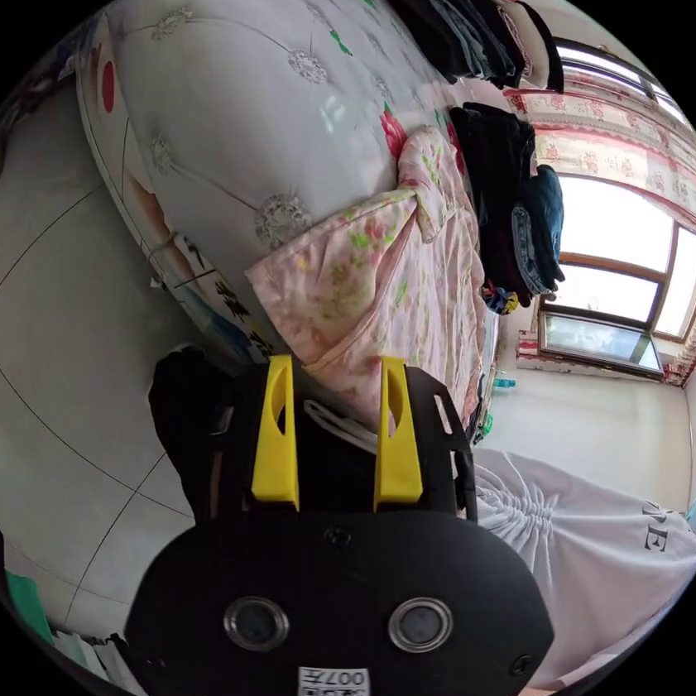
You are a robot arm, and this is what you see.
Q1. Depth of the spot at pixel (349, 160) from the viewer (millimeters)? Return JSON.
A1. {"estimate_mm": 124}

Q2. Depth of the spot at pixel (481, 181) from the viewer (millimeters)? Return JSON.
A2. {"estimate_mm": 487}

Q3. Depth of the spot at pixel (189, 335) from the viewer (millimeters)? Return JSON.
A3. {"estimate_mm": 623}

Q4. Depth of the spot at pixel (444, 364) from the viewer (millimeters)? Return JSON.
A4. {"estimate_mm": 338}

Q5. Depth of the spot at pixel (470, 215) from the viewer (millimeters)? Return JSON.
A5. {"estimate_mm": 393}

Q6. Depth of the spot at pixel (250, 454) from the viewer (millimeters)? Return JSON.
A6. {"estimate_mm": 68}

